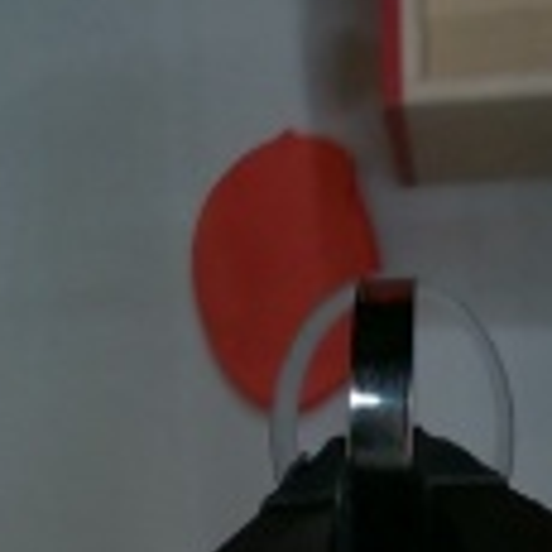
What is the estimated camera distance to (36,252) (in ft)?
1.038

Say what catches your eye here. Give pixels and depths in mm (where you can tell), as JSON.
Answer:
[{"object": "white cutting board", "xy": [108, 487], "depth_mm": 303}, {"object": "cutter", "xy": [386, 367]}, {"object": "red dough disc", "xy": [276, 266], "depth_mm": 293}]

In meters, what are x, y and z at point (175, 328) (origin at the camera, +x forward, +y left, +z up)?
(0.302, 0.040, -0.016)

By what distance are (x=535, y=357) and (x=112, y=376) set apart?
0.165 metres

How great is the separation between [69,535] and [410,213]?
0.167 meters

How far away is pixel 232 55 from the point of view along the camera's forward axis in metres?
0.306

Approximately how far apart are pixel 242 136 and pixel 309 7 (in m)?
0.046

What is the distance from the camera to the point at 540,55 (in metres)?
0.280

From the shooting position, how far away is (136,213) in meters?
0.309

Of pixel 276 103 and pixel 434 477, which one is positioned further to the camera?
pixel 276 103

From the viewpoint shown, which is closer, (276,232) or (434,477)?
(434,477)

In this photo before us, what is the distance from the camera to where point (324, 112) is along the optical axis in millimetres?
297

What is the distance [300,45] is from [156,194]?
0.072 metres

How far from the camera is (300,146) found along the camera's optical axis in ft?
0.972

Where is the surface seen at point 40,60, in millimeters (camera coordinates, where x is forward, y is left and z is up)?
(322, 95, 65)

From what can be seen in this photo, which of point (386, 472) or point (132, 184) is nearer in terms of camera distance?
point (386, 472)

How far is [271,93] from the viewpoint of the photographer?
0.989 feet

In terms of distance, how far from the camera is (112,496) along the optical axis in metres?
0.302
